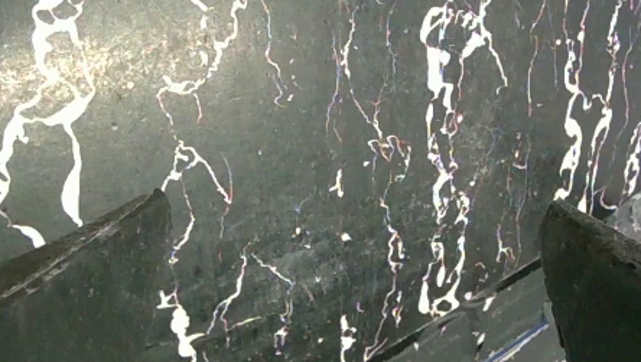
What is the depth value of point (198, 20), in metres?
Roughly 0.246 m.
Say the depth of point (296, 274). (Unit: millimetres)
Roughly 333 mm.
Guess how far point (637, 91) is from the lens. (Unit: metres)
Roughly 0.487 m.
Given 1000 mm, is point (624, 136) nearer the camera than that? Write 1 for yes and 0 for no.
1
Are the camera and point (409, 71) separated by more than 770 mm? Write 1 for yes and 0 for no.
0
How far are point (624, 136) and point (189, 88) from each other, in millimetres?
Roughly 391 mm.
